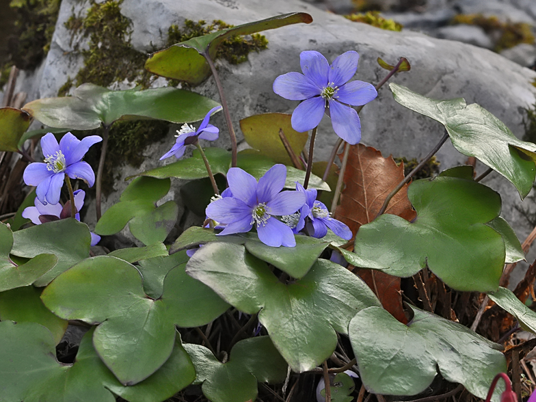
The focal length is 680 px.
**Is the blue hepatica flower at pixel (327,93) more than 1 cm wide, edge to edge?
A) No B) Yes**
B

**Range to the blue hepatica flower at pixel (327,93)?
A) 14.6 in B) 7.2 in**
B

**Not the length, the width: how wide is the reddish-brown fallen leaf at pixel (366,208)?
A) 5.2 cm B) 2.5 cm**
B

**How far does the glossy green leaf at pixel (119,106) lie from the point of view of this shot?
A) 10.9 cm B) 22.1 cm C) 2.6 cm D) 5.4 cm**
B

